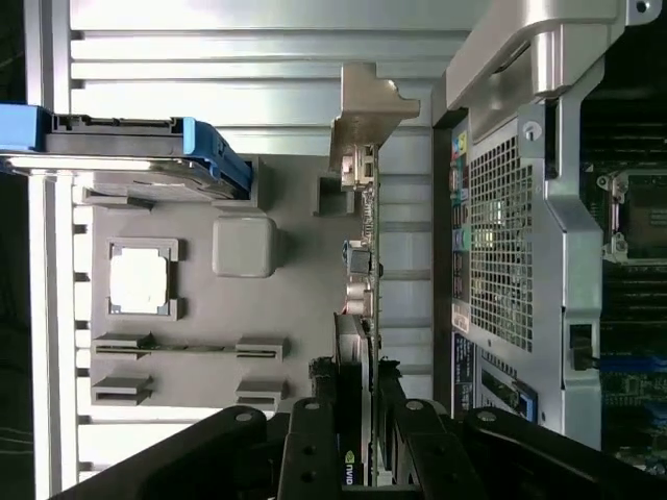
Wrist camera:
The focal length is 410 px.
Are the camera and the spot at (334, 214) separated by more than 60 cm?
Nope

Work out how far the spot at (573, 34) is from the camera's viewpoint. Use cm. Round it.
17 cm

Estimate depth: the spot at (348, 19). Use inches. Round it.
13 in

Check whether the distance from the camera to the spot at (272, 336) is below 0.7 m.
Yep

